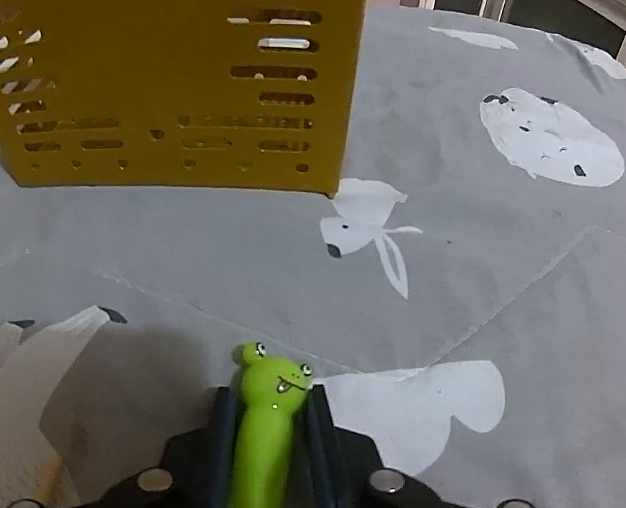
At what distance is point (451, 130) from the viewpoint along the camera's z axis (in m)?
0.218

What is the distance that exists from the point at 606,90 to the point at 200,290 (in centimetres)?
37.5

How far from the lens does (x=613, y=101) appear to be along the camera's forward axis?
0.956 ft

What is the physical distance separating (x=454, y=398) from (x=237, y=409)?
6.9 cm

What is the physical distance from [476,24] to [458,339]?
32.0cm

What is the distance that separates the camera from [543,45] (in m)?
0.337

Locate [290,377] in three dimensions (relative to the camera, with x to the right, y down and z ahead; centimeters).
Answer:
(-0.6, 3.4, 11.6)

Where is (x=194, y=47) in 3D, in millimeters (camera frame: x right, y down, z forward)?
(-38, -70, 131)

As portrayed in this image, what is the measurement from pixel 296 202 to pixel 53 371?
11.1 centimetres

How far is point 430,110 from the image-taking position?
0.227m

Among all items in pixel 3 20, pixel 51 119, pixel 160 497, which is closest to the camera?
pixel 160 497

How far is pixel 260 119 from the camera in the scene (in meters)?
0.155

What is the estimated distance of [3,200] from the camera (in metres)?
0.164

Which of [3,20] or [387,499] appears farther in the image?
[3,20]

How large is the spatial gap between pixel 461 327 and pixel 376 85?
0.154 metres

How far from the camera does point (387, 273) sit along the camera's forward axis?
6.14 inches

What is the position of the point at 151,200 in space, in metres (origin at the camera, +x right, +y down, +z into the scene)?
(-0.066, -0.023, 0.170)

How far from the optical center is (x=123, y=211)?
165 mm

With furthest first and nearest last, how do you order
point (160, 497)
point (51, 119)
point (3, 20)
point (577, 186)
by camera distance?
1. point (577, 186)
2. point (51, 119)
3. point (3, 20)
4. point (160, 497)

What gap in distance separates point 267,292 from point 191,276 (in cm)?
2.7

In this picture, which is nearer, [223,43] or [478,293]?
[223,43]

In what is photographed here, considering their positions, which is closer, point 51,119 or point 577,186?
point 51,119

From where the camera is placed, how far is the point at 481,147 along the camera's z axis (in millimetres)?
213
